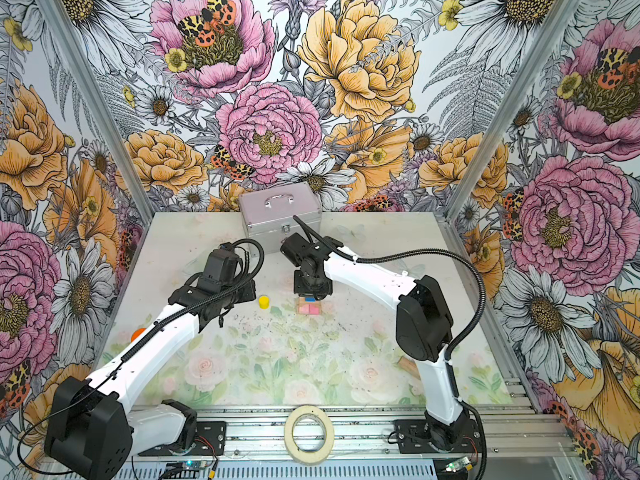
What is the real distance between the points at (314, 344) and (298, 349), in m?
0.048
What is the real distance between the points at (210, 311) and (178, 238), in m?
0.641
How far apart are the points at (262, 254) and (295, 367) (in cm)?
38.0
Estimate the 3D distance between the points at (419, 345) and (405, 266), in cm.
58.5
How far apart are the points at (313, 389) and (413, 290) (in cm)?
43.6
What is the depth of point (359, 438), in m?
0.768
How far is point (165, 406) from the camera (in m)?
0.645
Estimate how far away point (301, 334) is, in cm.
92.5
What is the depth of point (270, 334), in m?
0.922
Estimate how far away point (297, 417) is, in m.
0.757
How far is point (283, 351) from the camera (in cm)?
89.0
